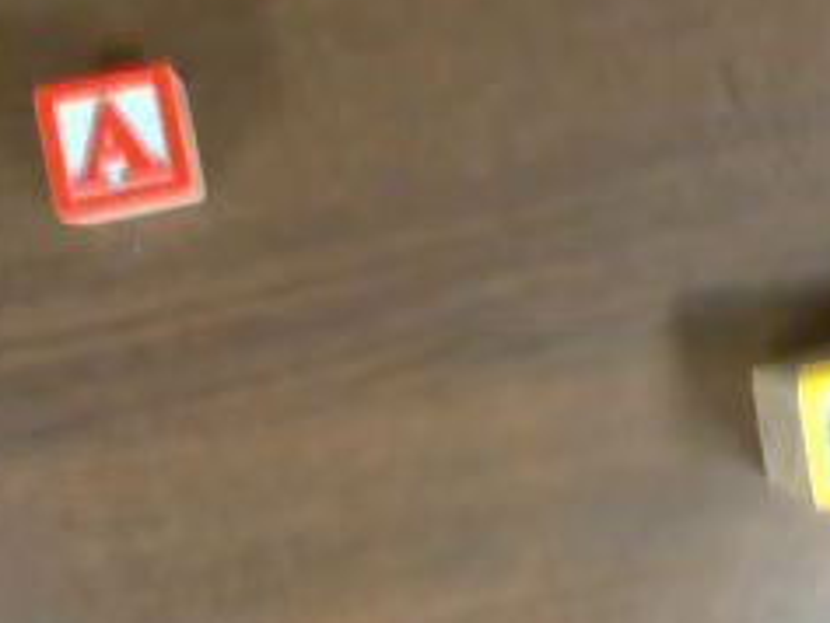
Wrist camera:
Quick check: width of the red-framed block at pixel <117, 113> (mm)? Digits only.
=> 32
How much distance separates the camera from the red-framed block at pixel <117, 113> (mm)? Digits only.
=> 252
